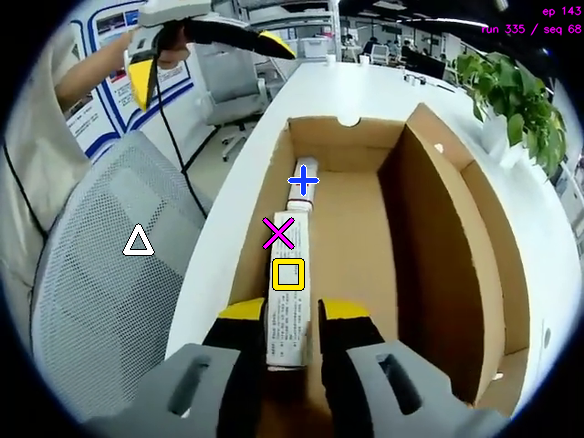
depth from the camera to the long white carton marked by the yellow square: 123mm
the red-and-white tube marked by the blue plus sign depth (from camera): 225mm
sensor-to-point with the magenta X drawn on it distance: 143mm
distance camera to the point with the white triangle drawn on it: 170mm
